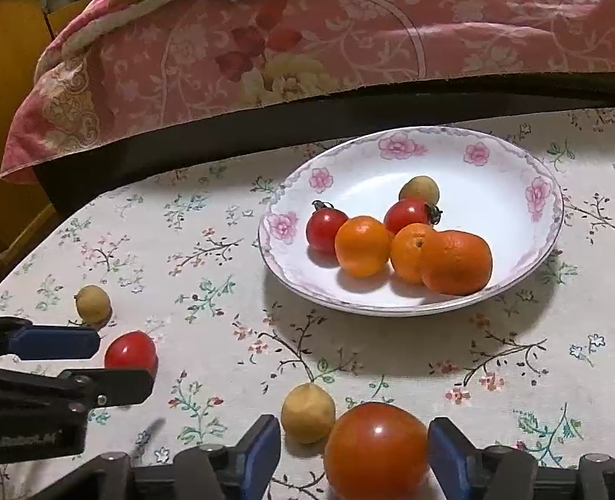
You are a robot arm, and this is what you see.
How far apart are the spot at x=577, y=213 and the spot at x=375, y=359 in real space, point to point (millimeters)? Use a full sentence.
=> A straight line from the spot at x=577, y=213 to the spot at x=375, y=359 would be 174 millimeters long.
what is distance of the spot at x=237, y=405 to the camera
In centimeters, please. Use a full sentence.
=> The spot at x=237, y=405 lies at roughly 22.3 centimeters from the camera.
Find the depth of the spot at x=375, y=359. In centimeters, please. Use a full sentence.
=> Along the camera's viewing axis, the spot at x=375, y=359 is 22.3 centimeters out.
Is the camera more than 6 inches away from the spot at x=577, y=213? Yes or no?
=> yes
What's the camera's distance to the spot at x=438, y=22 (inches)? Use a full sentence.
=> The estimated depth of the spot at x=438, y=22 from the camera is 12.2 inches.
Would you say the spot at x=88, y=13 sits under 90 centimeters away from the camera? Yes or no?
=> yes
